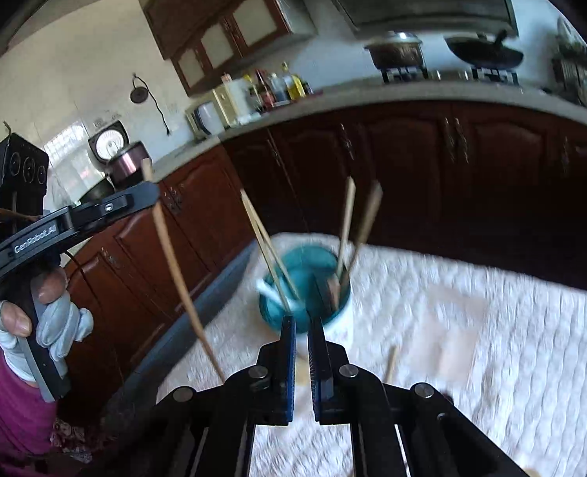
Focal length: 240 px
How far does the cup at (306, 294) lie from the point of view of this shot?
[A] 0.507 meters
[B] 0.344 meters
B
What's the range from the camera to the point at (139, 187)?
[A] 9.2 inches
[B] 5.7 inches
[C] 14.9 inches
B
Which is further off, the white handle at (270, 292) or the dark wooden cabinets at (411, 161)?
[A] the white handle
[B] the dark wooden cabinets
B
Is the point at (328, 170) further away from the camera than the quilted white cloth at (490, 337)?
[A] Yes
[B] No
A
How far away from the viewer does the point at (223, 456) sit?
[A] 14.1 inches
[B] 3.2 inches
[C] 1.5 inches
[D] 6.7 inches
C
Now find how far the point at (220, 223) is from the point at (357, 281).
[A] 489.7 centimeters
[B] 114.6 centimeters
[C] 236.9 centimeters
B
